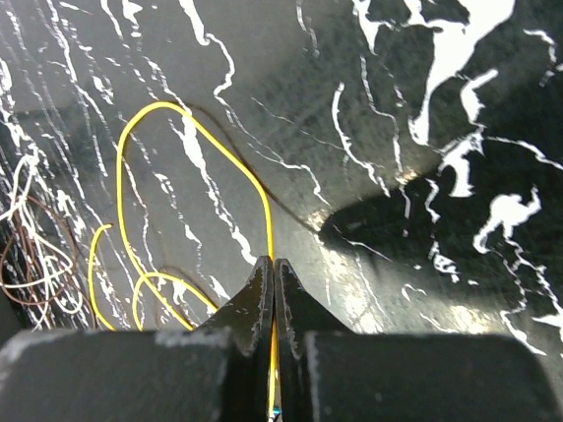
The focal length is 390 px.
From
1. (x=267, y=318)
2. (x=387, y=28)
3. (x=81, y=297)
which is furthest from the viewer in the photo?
(x=81, y=297)

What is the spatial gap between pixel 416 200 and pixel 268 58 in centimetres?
7.4

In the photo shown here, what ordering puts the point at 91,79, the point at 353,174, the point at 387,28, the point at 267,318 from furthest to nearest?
1. the point at 91,79
2. the point at 353,174
3. the point at 387,28
4. the point at 267,318

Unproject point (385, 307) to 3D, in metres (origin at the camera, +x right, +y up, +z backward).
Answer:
(0.039, -0.036, -0.145)

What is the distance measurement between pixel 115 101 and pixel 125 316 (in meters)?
0.177

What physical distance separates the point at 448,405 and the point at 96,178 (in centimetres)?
27.4

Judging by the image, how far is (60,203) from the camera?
12.62 inches

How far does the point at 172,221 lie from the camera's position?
0.219 meters

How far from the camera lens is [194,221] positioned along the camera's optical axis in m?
0.205

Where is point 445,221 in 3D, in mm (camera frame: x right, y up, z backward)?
(51, -3, -120)

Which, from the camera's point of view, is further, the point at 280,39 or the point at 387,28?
the point at 280,39

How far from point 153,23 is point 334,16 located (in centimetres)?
9.6

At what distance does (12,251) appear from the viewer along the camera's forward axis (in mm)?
478

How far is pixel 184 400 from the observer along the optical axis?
0.030 m

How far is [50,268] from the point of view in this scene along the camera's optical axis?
0.397 meters

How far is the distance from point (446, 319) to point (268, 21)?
0.398 feet

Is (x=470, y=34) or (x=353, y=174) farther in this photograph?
(x=353, y=174)

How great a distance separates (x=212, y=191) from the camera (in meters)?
0.188

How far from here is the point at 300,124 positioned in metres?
0.143

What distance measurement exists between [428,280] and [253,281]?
6.0 centimetres

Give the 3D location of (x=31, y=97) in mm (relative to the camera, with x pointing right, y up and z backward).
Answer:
(-191, 86, -291)

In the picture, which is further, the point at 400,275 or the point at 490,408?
the point at 400,275

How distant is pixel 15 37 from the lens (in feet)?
0.900
